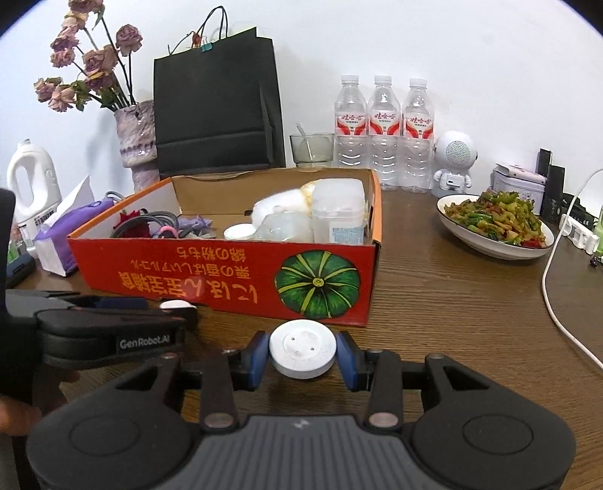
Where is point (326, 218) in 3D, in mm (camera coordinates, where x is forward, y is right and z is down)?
(215, 18, -41)

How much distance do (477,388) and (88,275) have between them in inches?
14.26

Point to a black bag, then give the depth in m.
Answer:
(214, 109), 0.441 m

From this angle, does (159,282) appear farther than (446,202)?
No

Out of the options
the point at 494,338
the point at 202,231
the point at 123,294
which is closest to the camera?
the point at 494,338

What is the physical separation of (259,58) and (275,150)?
18.5 centimetres

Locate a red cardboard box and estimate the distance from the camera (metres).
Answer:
[188, 271], 0.211 metres

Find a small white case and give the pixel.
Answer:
[175, 304]

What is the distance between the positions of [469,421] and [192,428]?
63 millimetres

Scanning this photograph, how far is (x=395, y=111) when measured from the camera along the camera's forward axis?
16.85 inches

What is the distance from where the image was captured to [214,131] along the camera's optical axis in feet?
1.518

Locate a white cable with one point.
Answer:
(548, 303)

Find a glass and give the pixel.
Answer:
(312, 149)

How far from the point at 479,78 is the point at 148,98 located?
30.73 inches

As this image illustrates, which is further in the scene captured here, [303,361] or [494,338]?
[494,338]

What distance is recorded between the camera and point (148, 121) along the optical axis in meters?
0.492

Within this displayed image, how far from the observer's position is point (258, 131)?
444 mm

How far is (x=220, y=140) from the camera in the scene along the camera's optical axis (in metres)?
0.469

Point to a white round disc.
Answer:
[302, 352]

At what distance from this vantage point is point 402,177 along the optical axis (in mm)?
497

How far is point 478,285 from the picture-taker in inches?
9.54

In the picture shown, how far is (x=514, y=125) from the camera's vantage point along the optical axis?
0.400 metres

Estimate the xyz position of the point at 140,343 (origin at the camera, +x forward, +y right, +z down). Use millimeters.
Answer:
(121, -82, 36)
